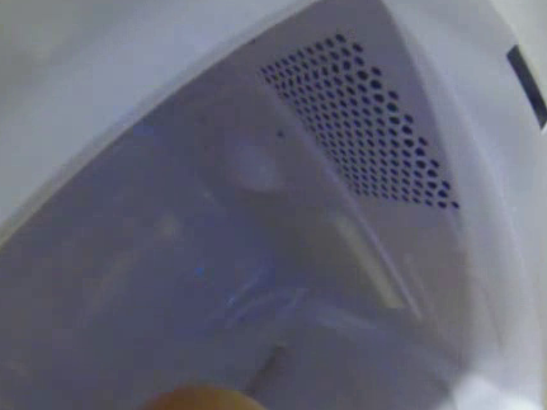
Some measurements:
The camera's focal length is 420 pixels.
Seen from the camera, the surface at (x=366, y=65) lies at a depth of 0.09 m.
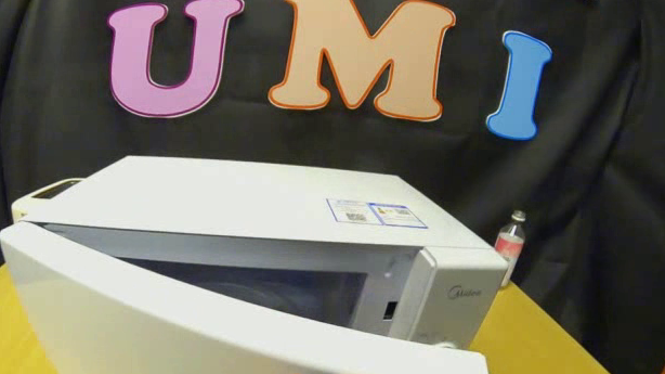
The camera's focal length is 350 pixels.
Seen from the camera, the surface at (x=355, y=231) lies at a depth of 0.27 m.
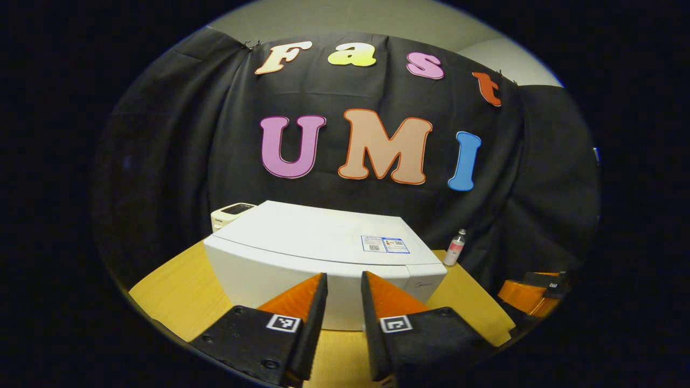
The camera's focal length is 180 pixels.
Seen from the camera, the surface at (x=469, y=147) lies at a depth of 0.56 m.
